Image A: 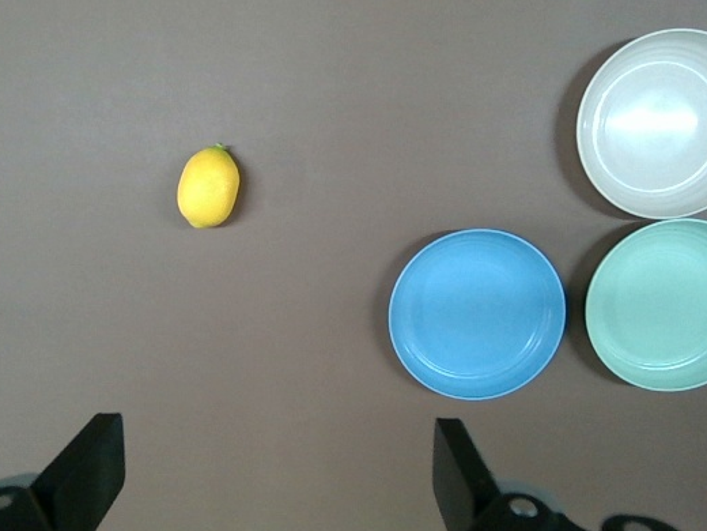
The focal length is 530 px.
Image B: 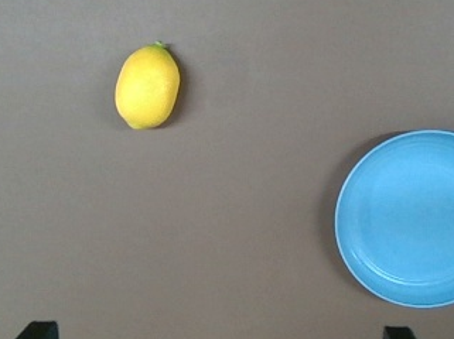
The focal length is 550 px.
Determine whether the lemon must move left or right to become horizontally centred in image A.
right
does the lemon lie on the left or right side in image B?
left
